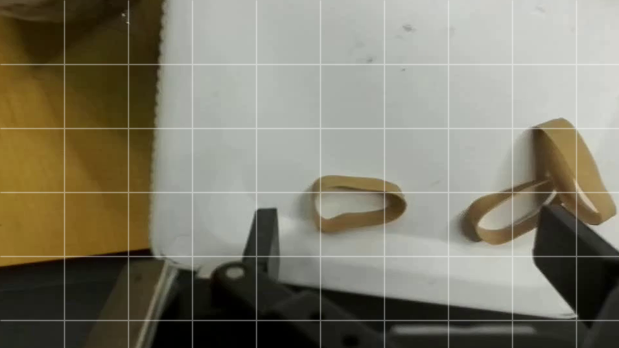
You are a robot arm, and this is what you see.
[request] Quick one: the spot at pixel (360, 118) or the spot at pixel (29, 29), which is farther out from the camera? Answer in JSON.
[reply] {"estimate": "spot at pixel (29, 29)"}
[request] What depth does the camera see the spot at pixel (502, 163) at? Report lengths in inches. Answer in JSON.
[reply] {"estimate_in": 9.9}
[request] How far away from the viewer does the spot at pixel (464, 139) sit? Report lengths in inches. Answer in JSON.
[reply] {"estimate_in": 9.6}
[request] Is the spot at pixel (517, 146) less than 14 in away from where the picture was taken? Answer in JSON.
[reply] {"estimate": true}
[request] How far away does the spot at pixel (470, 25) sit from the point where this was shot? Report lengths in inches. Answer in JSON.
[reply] {"estimate_in": 8.7}
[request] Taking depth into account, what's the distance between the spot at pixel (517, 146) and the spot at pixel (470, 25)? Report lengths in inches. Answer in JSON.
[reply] {"estimate_in": 2.8}
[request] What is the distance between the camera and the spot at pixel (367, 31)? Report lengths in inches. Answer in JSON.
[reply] {"estimate_in": 8.7}
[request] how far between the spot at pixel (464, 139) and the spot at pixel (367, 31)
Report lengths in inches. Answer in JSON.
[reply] {"estimate_in": 3.0}
